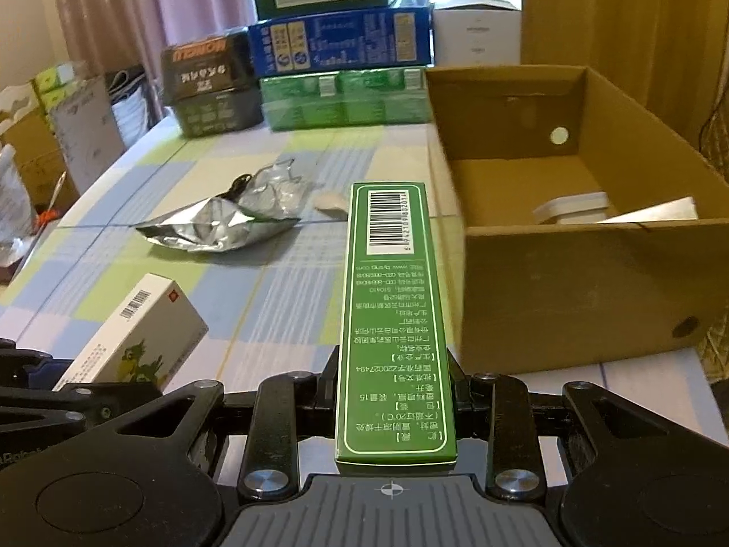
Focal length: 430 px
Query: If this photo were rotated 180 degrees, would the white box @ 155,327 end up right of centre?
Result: yes
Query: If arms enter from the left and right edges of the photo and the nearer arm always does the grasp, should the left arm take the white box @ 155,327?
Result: yes
